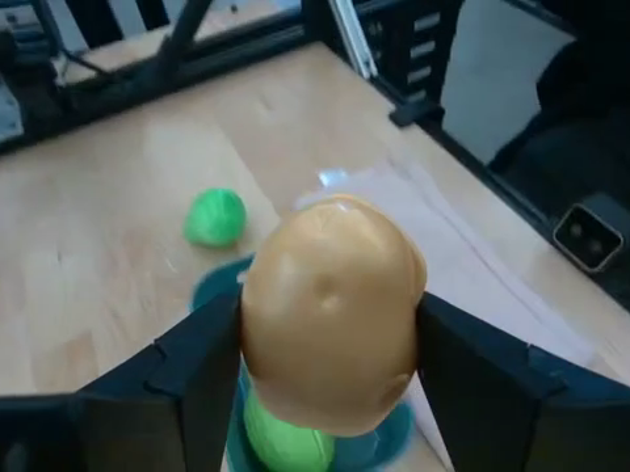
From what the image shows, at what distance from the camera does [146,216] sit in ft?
1.372

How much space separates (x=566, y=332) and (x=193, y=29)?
51.3cm

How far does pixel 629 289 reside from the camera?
0.331m

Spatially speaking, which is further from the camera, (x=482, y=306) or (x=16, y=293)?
(x=16, y=293)

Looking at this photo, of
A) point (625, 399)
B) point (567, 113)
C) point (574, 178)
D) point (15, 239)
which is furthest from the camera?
point (567, 113)

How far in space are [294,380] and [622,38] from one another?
83.7 cm

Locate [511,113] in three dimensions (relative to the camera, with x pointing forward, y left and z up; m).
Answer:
(1.725, -0.777, 0.487)

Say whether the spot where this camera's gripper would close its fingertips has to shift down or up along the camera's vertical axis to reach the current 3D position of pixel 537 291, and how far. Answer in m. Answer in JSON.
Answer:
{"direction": "down", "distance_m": 0.024}

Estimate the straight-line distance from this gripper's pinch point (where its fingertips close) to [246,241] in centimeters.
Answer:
29.0

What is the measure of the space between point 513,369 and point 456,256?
295 millimetres

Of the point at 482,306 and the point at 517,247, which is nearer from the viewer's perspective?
the point at 482,306

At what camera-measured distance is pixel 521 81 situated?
185.5 centimetres

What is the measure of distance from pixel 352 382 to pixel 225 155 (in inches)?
15.89

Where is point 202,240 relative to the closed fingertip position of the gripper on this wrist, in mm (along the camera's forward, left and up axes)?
(258, 103, 16)

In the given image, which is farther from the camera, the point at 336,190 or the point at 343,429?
the point at 336,190

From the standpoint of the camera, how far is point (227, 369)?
8.3 cm

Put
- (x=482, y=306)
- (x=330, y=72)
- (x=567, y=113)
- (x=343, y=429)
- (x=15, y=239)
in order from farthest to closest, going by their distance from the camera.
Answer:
(x=567, y=113)
(x=330, y=72)
(x=15, y=239)
(x=482, y=306)
(x=343, y=429)

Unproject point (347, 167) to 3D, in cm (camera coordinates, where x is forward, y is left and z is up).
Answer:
(44.3, -3.3, 7.1)

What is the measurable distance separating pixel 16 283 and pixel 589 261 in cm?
49.2

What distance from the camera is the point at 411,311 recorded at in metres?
0.104

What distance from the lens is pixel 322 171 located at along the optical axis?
443mm

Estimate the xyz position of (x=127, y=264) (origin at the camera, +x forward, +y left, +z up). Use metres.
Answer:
(0.383, 0.173, -0.026)

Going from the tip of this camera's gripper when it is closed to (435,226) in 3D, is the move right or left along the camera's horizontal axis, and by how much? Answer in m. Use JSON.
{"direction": "right", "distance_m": 0.098}

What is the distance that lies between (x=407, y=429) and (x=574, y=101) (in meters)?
0.681

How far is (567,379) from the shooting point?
0.064 meters

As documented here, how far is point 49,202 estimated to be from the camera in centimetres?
43.8

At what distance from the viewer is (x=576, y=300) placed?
33.9 centimetres
